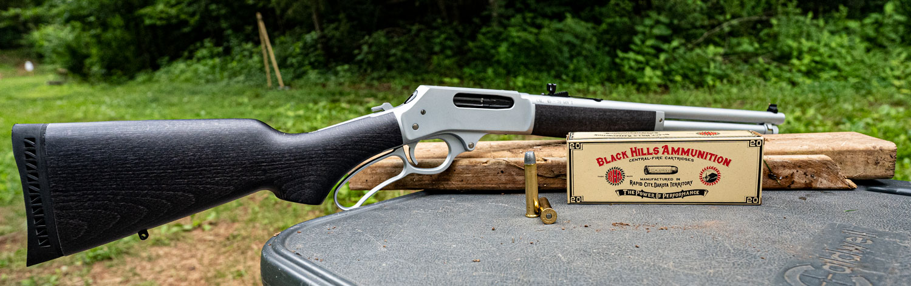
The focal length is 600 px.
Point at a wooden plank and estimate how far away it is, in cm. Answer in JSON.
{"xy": [554, 164], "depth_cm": 70.7}
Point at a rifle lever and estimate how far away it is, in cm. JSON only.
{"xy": [406, 167], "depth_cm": 69.5}
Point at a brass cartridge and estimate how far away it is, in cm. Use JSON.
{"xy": [530, 185], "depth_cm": 63.2}
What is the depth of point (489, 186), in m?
0.73
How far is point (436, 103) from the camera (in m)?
0.67
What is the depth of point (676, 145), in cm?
64.0
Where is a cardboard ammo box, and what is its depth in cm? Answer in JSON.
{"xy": [665, 167], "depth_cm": 65.2}
